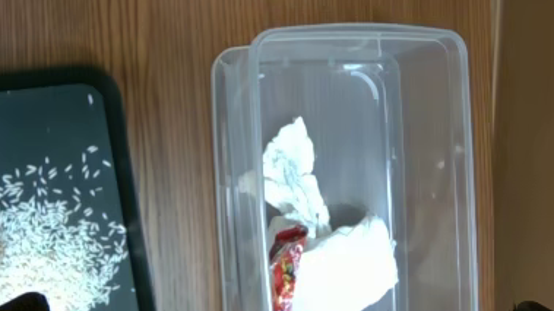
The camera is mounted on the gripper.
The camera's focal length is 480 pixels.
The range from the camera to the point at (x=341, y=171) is 45.4 centimetres.
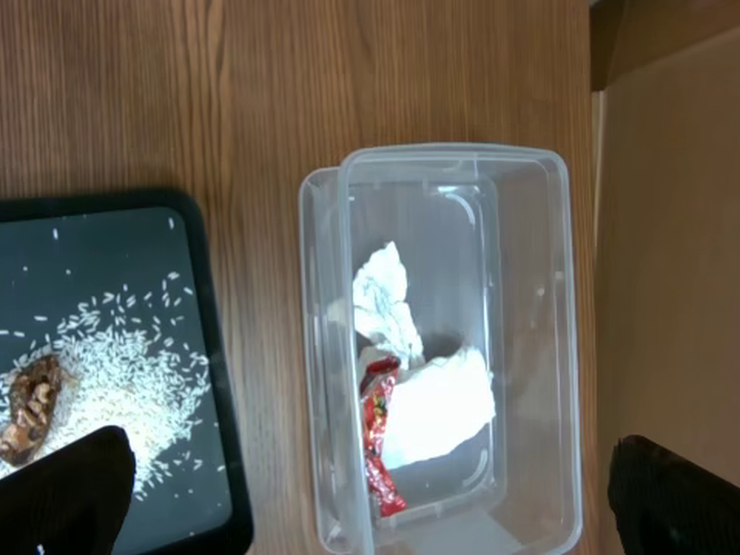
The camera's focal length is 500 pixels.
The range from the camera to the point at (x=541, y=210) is 40.6 centimetres.
